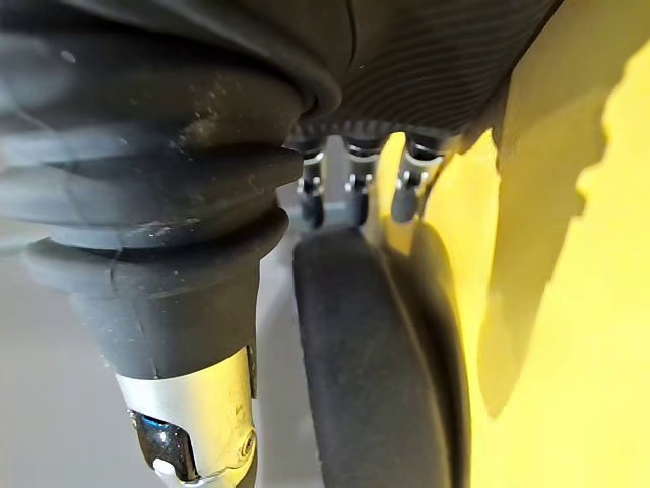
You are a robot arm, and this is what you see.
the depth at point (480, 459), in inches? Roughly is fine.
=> ~4 inches
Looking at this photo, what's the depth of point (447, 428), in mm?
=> ~96 millimeters
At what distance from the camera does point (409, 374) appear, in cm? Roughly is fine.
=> ~10 centimeters
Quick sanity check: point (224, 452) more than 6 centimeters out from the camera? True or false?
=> True
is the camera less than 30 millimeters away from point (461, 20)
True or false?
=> False
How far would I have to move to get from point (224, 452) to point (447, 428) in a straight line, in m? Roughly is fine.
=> ~0.07 meters
